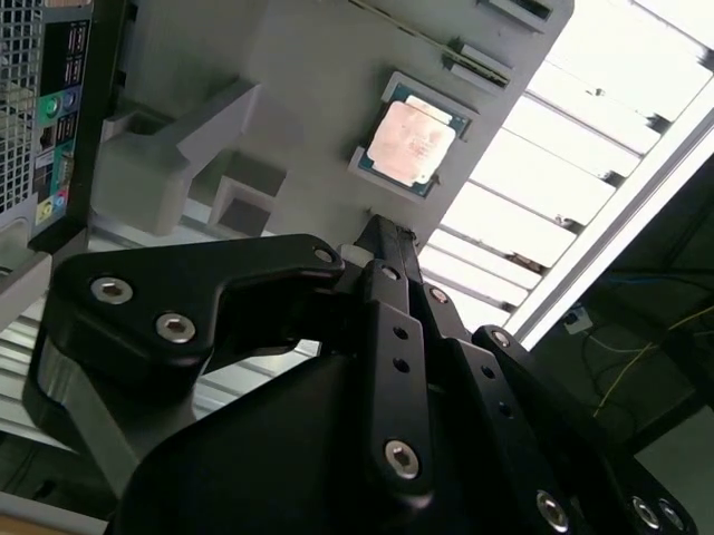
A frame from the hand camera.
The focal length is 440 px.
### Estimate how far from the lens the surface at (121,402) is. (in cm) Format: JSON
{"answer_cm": 6.7}

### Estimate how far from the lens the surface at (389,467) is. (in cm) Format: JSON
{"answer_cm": 6.0}

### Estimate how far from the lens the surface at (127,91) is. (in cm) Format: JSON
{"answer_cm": 26.9}

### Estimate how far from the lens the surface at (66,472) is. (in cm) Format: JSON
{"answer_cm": 199.5}

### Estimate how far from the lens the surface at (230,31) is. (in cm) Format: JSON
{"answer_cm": 24.8}

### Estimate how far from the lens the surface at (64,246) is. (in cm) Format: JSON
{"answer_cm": 28.6}

